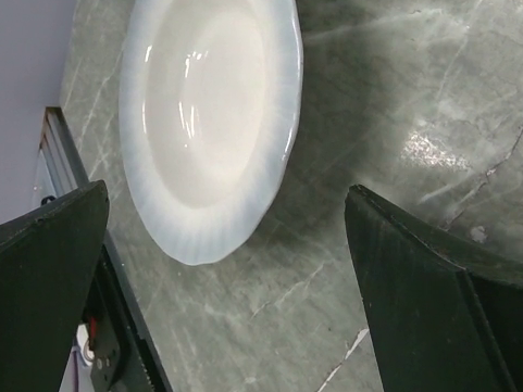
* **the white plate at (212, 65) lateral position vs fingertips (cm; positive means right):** -1.1
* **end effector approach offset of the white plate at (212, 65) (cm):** 11.8
